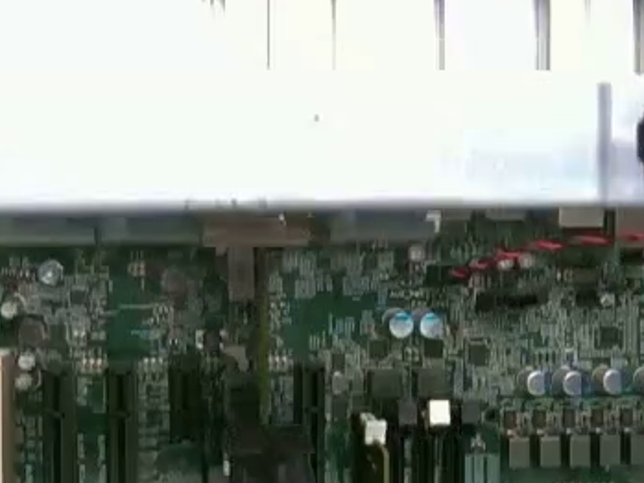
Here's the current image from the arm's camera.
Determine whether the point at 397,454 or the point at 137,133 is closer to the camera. the point at 137,133
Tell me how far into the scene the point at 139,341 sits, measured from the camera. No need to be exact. 24 centimetres
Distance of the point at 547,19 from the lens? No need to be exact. 28 centimetres
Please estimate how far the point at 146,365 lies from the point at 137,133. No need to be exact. 16 centimetres
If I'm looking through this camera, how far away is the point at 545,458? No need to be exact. 25 centimetres
